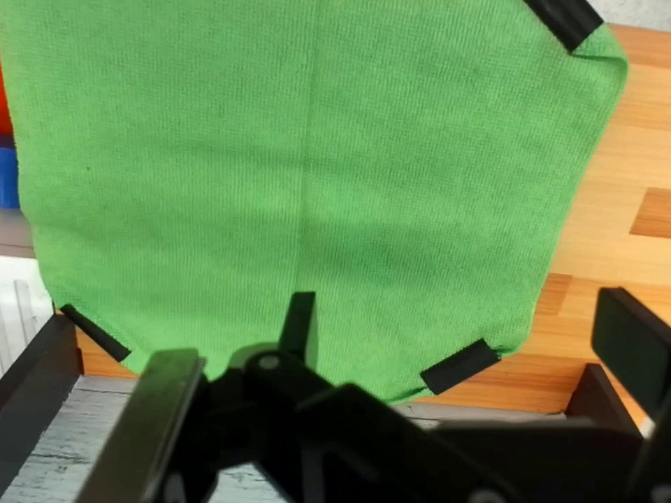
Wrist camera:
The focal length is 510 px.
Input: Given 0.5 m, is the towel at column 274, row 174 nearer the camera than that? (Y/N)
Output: Y
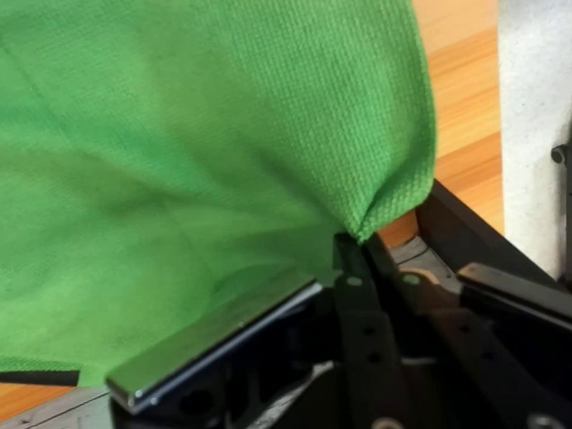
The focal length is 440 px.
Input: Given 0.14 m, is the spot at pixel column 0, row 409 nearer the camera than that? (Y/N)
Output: N
